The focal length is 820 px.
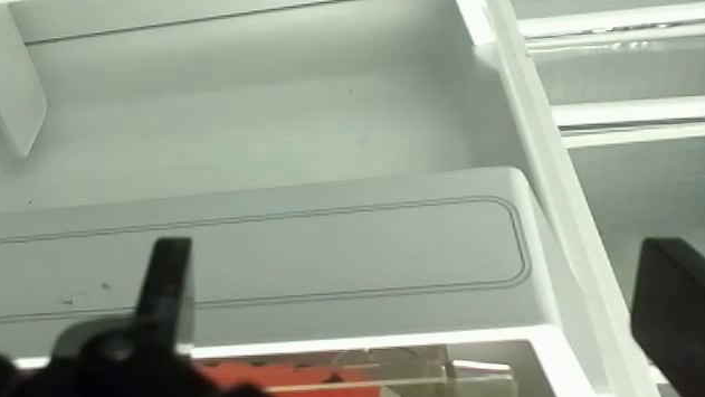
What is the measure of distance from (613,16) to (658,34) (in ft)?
0.208

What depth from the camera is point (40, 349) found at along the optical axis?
0.994 feet

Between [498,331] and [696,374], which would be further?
[498,331]

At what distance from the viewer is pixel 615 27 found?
117.7cm

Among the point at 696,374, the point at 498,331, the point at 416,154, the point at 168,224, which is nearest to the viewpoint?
the point at 696,374

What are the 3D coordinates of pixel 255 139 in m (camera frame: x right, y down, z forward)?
(-0.082, -0.049, 0.678)

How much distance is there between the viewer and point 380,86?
0.707 m

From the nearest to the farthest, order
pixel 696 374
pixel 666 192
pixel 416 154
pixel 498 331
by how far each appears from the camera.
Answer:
pixel 696 374
pixel 498 331
pixel 416 154
pixel 666 192

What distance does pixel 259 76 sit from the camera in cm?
71.9

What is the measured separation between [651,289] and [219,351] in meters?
0.172

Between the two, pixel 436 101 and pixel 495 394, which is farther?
pixel 436 101

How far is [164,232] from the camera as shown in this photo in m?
0.349

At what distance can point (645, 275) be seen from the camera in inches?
6.50

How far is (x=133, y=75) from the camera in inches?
28.15

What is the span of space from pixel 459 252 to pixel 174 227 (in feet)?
0.399

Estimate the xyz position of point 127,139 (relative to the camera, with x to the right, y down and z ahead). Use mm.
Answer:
(-196, -52, 696)

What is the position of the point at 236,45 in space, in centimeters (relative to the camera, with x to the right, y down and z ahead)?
(-10.1, -13.3, 69.8)

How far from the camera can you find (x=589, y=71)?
47.12 inches

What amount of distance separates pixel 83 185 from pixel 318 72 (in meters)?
0.225

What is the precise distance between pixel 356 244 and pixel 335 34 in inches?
15.69

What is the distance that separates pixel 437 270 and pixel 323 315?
0.046m

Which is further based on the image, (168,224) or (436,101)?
(436,101)

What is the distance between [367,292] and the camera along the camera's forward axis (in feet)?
1.013
